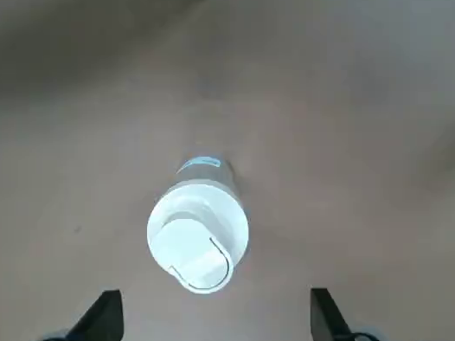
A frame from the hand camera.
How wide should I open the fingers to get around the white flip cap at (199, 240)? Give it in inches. 2.3 in.
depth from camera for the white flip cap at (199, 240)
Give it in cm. 16.5 cm.
